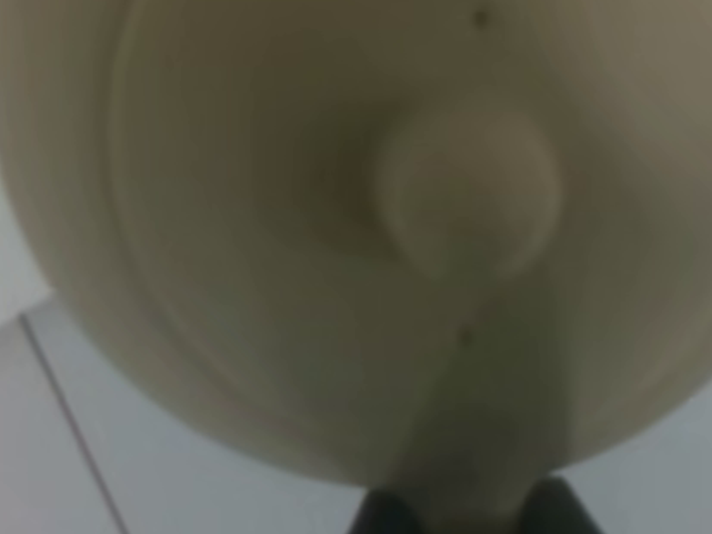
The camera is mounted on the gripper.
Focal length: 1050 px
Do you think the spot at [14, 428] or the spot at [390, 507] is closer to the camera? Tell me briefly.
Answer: That would be the spot at [390, 507].
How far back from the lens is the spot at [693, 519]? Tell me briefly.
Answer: I'd say 43.3 cm.
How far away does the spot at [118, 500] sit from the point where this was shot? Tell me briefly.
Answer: 46.7 cm from the camera.
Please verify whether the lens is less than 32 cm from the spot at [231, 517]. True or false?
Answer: false
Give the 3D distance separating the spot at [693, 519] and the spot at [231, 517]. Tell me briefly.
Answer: Around 19.6 cm, point to point.
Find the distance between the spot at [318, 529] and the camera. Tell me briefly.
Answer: 45.2 cm, roughly.
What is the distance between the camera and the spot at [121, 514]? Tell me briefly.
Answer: The depth is 46.6 cm.
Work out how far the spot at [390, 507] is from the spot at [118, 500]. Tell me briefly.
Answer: I'd say 38.3 cm.
